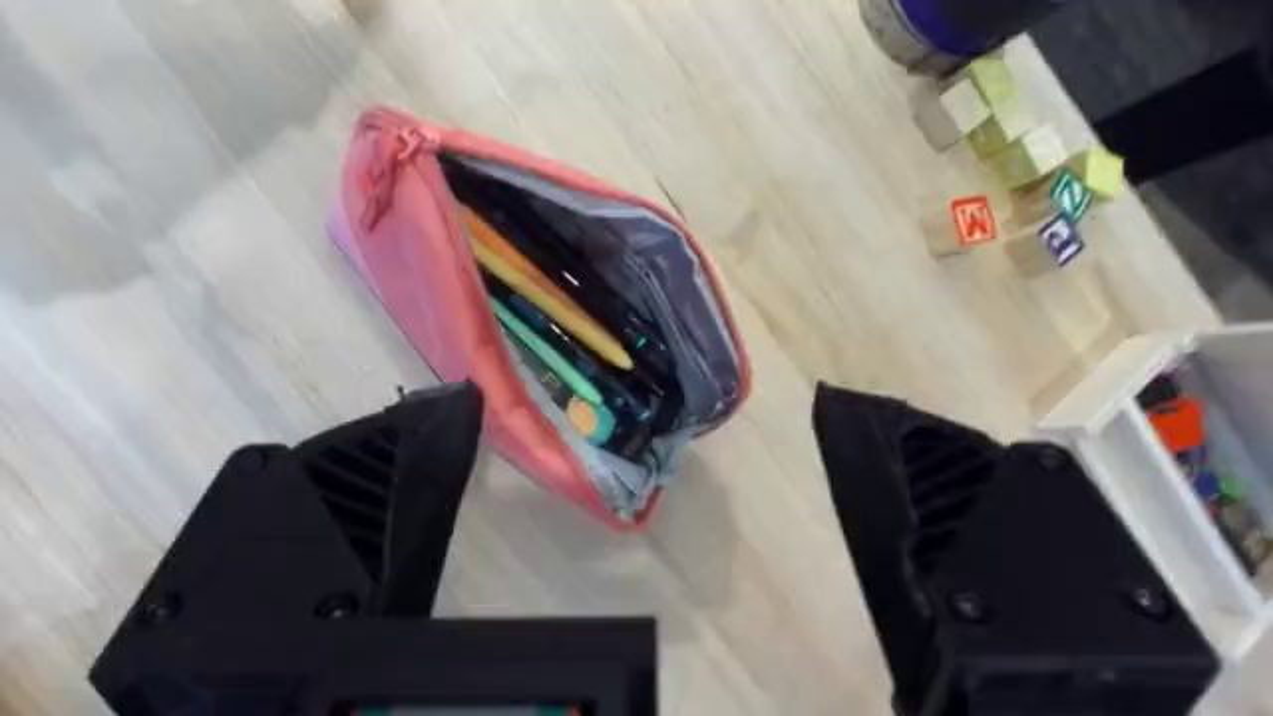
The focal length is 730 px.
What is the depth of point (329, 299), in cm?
37.0
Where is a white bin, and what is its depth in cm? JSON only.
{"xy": [1154, 426], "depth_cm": 46.8}
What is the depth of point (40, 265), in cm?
33.5
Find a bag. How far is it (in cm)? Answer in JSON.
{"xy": [400, 239], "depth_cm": 31.8}
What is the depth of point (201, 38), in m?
0.368
